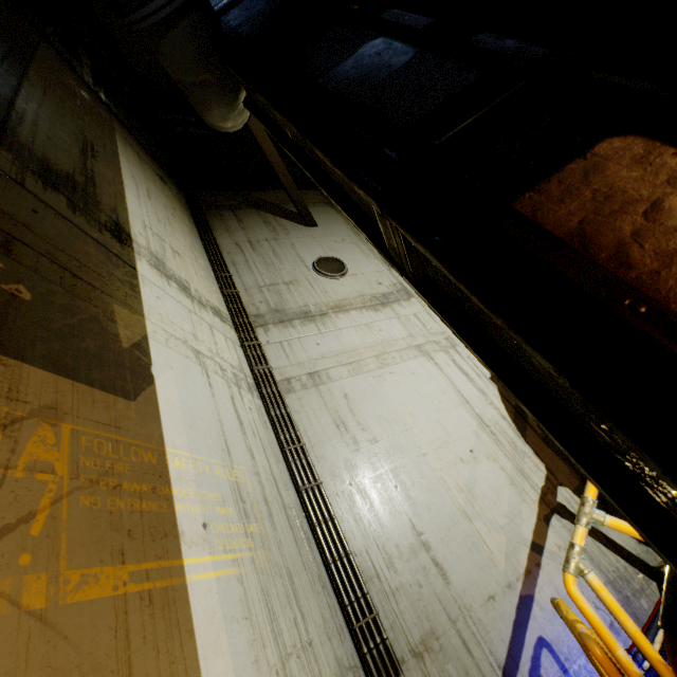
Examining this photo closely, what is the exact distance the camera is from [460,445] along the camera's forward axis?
516 centimetres

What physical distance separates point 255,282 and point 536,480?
19.7 ft

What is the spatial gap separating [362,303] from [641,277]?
6.54 metres

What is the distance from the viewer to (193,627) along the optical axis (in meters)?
1.94

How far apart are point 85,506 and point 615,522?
3.42 m

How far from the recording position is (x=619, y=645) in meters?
2.16

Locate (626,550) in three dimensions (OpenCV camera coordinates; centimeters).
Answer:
(382, 281, 449)

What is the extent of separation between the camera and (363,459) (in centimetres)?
471

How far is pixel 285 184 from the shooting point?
7.95m

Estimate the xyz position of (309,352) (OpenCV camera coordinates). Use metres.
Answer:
(-0.51, 0.25, 5.93)

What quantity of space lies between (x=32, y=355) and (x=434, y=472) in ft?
15.0

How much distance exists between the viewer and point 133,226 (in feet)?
15.4

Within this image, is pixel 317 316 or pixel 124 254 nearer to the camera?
pixel 124 254

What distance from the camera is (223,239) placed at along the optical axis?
7.92 meters

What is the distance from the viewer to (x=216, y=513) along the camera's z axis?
8.83ft

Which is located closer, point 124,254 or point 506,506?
point 124,254

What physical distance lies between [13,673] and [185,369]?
2.59m

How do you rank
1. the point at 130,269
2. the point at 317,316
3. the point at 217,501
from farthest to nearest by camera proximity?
1. the point at 317,316
2. the point at 130,269
3. the point at 217,501

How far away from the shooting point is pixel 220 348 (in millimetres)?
4844

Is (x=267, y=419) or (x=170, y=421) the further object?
(x=267, y=419)

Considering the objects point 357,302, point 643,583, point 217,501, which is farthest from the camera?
point 357,302

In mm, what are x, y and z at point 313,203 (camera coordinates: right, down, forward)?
(-745, -4044, 10148)

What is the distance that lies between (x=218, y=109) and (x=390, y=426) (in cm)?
439
